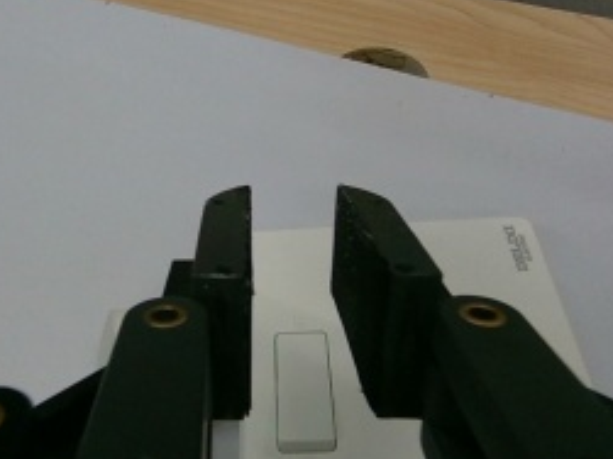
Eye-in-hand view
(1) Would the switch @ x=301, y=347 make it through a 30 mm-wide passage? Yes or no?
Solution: yes
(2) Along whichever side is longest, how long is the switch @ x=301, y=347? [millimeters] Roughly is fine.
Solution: approx. 29 mm
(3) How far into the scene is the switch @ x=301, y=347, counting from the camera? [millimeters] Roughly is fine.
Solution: approx. 139 mm
